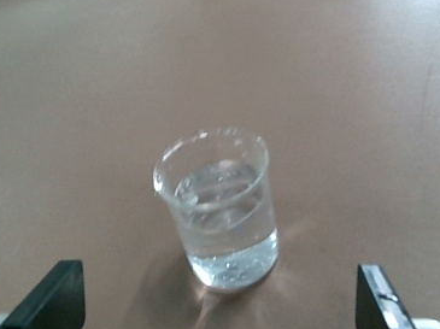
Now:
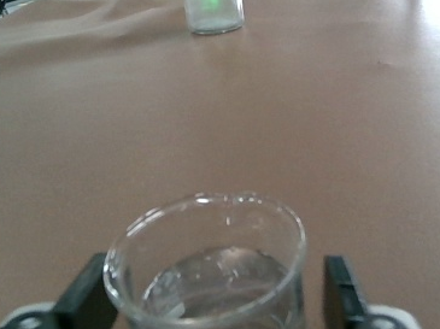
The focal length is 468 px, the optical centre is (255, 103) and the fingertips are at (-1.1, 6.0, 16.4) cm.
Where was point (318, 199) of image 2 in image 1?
[282, 121]
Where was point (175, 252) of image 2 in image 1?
[190, 166]
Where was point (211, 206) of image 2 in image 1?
[210, 137]
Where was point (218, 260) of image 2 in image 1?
[218, 168]
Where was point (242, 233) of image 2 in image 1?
[231, 151]
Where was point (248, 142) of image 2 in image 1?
[227, 72]
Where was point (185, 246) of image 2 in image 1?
[196, 162]
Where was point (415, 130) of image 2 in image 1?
[359, 54]
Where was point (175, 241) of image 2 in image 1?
[189, 160]
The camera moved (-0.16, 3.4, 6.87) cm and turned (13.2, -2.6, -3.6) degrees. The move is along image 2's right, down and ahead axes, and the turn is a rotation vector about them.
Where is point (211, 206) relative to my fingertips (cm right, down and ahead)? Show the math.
In image 1: (210, 137)
Lens distortion: small
With the camera's turn undone = (210, 137) rotated by (-13.2, 2.6, 3.6) degrees = (224, 246)
Shift in y = 246 − 206 = 40 px
Pixels from centre = 246 − 103 = 143 px
Depth = (focal length × move down − pixels from centre × move ahead) / shift = (468 × 3.4 − 143 × 6.87) / 40 = (1591.2 − 982.41) / 40 = 608.79 / 40 = 15.2 cm
Right of the camera = (x − centre x) × depth / focal length = (211 − 255) × 15.2 / 468 = -1.4 cm
Down from the camera = (y − centre y) × depth / focal length = (206 − 103) × 15.2 / 468 = 3.3 cm
Offset = (right, down, depth) − fingertips = (-1.4, 3.3, 15.2) − (-1.1, 6.0, 16.4) = (-0.3, -2.7, -1.2) cm
Between the fingers? no
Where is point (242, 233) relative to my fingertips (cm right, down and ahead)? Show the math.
In image 1: (231, 151)
Lens distortion: small
With the camera's turn undone = (231, 151) rotated by (-13.2, 2.6, 3.6) degrees = (245, 263)
Shift in y = 263 − 233 = 30 px
Pixels from centre = 263 − 103 = 160 px
Depth = (focal length × move down − pixels from centre × move ahead) / shift = (468 × 3.4 − 160 × 6.87) / 30 = (1591.2 − 1099.2) / 30 = 492 / 30 = 16.4 cm
Right of the camera = (x − centre x) × depth / focal length = (242 − 255) × 16.4 / 468 = -0.5 cm
Down from the camera = (y − centre y) × depth / focal length = (233 − 103) × 16.4 / 468 = 4.6 cm
Offset = (right, down, depth) − fingertips = (-0.5, 4.6, 16.4) − (-1.1, 6.0, 16.4) = (0.6, -1.4, 0.0) cm
Between the fingers? maybe
